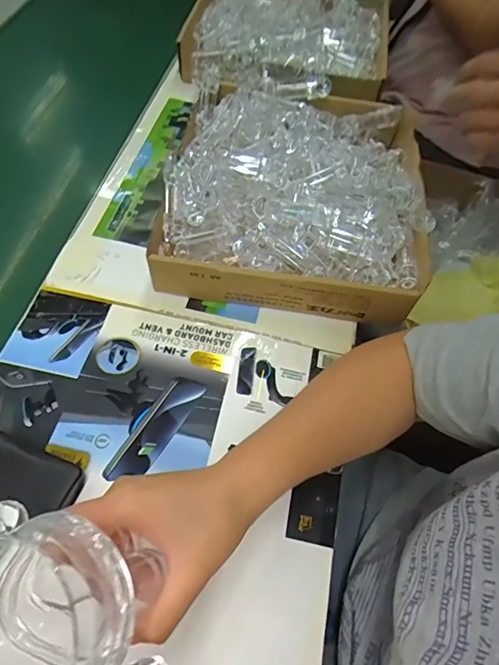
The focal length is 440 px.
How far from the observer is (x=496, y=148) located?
17.93 inches

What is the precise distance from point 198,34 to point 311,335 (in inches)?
20.13

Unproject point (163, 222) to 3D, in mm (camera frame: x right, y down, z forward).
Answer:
(-94, -119, 475)

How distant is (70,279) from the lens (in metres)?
0.476

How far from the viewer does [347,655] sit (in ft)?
1.312

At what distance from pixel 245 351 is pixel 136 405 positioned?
0.390 feet

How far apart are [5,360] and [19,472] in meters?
0.118

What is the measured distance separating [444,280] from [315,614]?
0.488 metres

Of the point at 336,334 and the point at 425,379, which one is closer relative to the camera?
the point at 425,379

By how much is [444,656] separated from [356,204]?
0.380 meters

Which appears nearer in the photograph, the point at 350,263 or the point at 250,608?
the point at 250,608

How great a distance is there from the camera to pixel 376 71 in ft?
2.335

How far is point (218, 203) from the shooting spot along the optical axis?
18.54 inches

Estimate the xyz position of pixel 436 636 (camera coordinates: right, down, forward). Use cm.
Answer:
(11.3, 18.4, 26.5)

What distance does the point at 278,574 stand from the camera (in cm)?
34.7

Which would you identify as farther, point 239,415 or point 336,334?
point 336,334

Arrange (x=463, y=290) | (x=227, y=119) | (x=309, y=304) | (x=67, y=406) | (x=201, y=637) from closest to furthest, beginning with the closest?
(x=201, y=637) < (x=67, y=406) < (x=309, y=304) < (x=227, y=119) < (x=463, y=290)

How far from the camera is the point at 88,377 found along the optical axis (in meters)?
0.419

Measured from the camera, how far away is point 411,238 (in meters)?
0.480

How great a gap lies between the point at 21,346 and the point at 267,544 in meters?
0.297

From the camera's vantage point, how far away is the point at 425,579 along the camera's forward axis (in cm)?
29.7

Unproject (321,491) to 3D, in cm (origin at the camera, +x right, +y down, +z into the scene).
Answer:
(6.2, 13.7, 37.8)

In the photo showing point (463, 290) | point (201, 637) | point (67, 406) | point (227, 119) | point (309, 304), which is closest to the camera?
point (201, 637)
